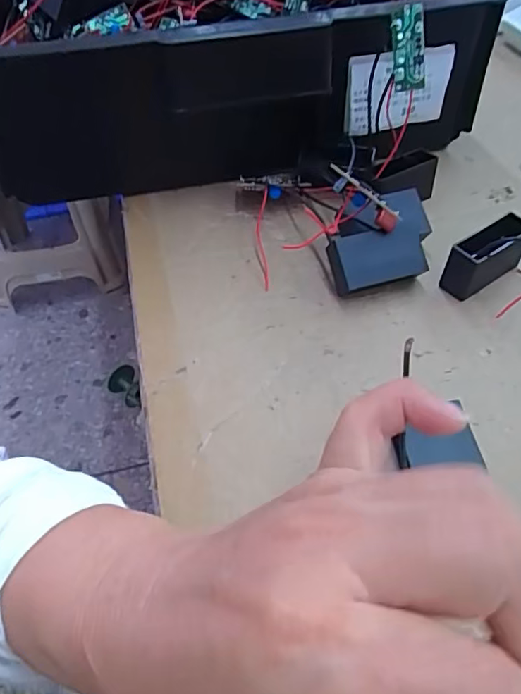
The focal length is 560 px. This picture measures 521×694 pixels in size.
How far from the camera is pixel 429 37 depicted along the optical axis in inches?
13.53

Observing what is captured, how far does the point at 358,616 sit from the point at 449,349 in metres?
0.189

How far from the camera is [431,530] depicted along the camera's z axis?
119 millimetres

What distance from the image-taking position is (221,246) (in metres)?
0.348

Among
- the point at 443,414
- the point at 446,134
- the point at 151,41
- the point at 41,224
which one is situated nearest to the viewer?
the point at 443,414

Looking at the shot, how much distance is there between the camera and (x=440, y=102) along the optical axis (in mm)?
390

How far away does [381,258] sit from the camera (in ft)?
0.979

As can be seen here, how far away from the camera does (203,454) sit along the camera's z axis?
24.5cm

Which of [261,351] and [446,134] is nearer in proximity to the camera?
[261,351]

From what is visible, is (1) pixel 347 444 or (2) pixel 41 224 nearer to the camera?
(1) pixel 347 444

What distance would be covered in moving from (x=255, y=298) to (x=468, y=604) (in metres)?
0.216

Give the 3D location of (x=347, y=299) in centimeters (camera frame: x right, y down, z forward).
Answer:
(4.8, -2.6, 30.8)

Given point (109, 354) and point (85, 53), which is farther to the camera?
point (109, 354)

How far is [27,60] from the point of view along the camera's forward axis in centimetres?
29.5

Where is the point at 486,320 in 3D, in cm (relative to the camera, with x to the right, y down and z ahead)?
(11.7, -1.4, 29.1)

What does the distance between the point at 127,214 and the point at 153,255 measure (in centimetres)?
4.6

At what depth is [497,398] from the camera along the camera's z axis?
258mm

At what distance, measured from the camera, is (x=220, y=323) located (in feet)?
0.984

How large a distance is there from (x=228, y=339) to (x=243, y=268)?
0.192 ft

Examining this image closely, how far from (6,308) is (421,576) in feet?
5.058

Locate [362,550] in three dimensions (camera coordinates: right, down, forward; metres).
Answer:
(0.022, 0.044, 0.122)

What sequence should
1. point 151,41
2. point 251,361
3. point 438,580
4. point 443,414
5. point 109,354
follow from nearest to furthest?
point 438,580, point 443,414, point 251,361, point 151,41, point 109,354

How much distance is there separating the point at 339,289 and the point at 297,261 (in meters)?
0.041
